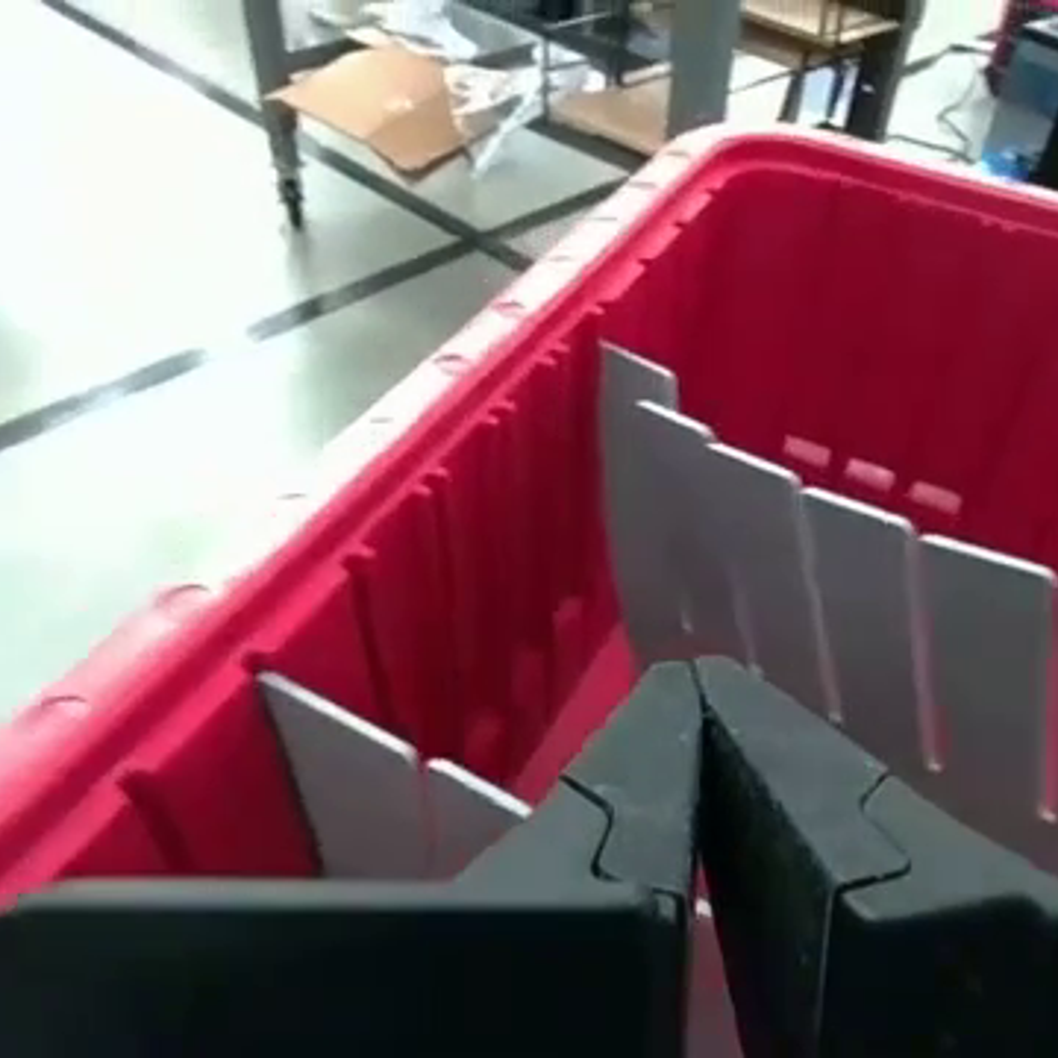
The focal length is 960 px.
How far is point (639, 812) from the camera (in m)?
0.067
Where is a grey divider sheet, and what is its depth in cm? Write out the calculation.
Location: (988, 589)
Edges: (933, 697), (1044, 697)
Size in the image = 1044 - 933 = 111 px
Actual size ≈ 2.6 cm
Distance = focal length × actual size / size in the image = 960 × 2.6 / 111 = 22.5 cm
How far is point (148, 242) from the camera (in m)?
2.185
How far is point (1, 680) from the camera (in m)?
1.317
